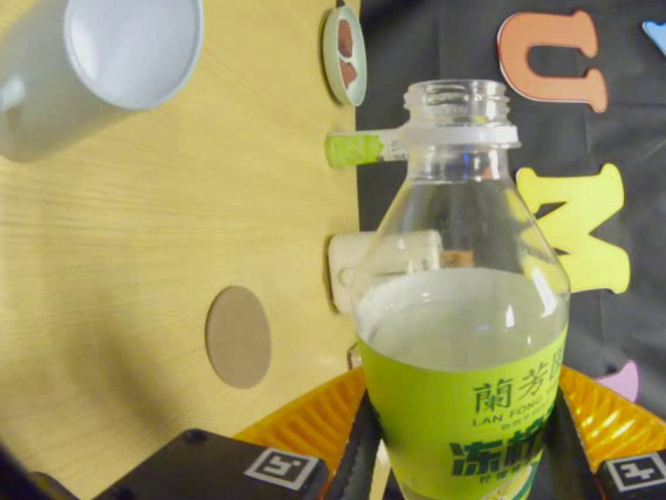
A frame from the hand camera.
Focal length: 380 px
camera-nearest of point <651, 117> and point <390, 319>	point <390, 319>
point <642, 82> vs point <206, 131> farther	point <642, 82>
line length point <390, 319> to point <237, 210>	32.8 centimeters
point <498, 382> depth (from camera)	8.1 centimeters
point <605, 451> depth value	6.6 centimeters
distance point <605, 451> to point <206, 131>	37.4 centimeters
